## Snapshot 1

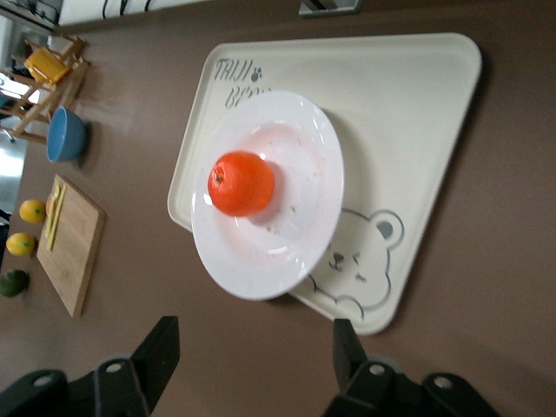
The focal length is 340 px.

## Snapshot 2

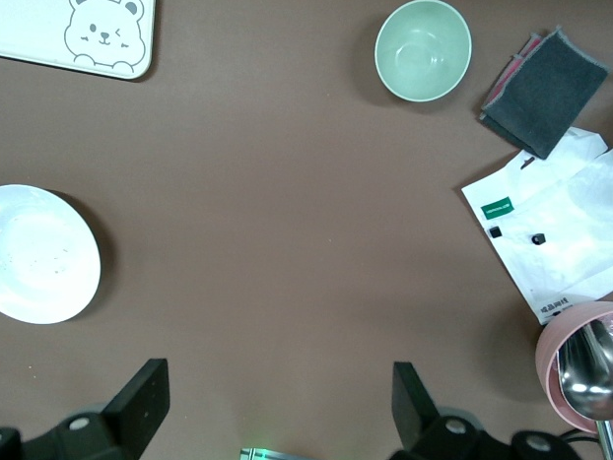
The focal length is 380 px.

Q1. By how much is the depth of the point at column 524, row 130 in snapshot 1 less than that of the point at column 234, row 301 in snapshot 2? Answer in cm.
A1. 37.3 centimetres

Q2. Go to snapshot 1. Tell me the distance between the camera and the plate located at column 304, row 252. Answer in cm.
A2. 33.5 centimetres

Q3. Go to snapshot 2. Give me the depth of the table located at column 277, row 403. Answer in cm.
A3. 65.3 centimetres

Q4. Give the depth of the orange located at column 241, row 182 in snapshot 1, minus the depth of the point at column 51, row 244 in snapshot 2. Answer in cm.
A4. -25.1 centimetres

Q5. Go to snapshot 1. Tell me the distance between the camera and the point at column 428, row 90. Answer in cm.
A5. 28.8 centimetres

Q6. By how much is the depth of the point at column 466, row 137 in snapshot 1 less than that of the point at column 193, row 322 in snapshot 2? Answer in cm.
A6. 36.1 centimetres

